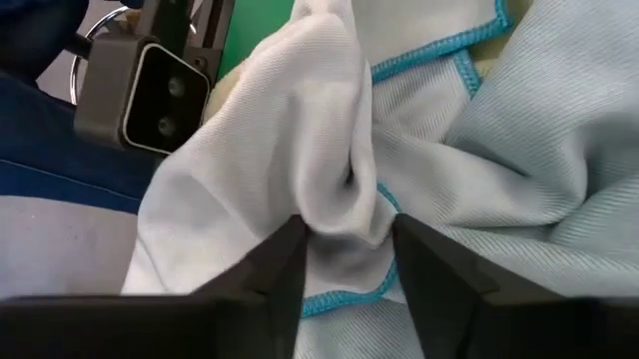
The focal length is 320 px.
(1) Could you estimate how far the point at <447, 254> is from the camera?
Solution: About 0.074 m
(2) In this picture, how far from the camera is the point at <234, 247>?
Solution: About 0.117 m
(3) Is the point at <210, 153> nearer than 0.21 m to the camera or not? Yes or no?
Solution: Yes
(4) From the viewpoint of this shot, is the point at <177, 336> under 0.01 m away? Yes or no?
Solution: No
(5) Range to the point at <491, 220>?
Solution: About 0.110 m
(6) depth of the point at <386, 18>
Solution: About 0.137 m
(7) What is the depth value of the point at <460, 166>?
Solution: About 0.120 m
(8) How much is the distance from the point at <177, 336> to the point at <234, 247>?
Solution: About 0.084 m
